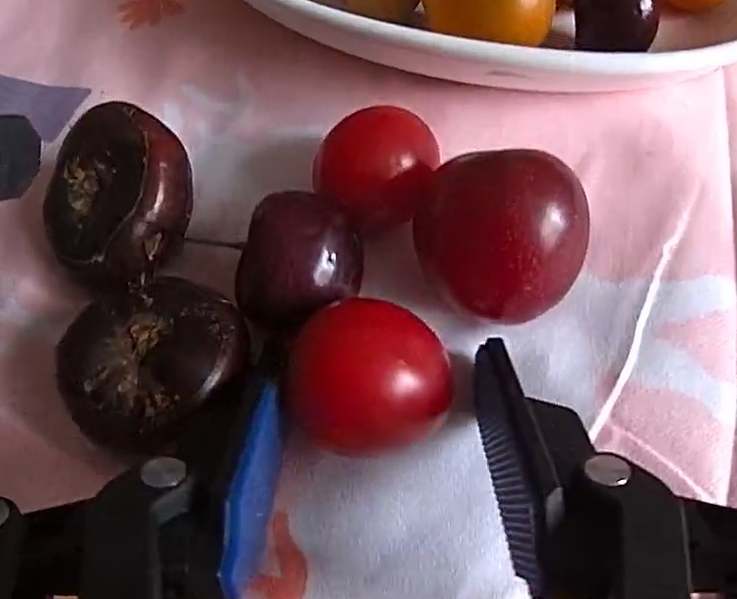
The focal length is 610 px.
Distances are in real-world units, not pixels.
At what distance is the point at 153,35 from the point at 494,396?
0.548 feet

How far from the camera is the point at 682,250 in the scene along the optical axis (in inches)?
5.63

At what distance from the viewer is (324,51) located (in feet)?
0.592

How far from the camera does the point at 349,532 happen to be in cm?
11.7

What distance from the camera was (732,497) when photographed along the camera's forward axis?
11.2 centimetres

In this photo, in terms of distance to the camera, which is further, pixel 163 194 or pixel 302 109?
pixel 302 109

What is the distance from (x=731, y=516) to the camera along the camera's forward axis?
76mm

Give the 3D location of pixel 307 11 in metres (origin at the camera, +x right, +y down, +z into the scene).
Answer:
(-0.016, -0.074, 0.143)

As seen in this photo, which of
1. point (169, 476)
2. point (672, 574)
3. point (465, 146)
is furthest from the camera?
point (465, 146)

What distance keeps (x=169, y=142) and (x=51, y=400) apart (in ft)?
0.223

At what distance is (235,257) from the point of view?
147 mm

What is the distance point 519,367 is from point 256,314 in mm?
58

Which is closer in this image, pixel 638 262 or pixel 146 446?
pixel 146 446

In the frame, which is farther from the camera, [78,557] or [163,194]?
[163,194]

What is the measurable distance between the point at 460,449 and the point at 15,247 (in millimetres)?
128

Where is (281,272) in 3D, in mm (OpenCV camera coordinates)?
(-17, -5, 121)

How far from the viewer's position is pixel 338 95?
0.562ft

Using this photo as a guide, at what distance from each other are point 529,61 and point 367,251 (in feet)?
0.198

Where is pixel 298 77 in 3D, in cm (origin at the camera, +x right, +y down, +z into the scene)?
(-2.2, -6.7, 17.6)

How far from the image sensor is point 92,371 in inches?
4.35

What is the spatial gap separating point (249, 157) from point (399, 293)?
0.192 feet

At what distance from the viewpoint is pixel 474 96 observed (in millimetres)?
170

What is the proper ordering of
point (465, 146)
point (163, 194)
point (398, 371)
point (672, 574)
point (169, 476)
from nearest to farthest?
point (672, 574)
point (169, 476)
point (398, 371)
point (163, 194)
point (465, 146)
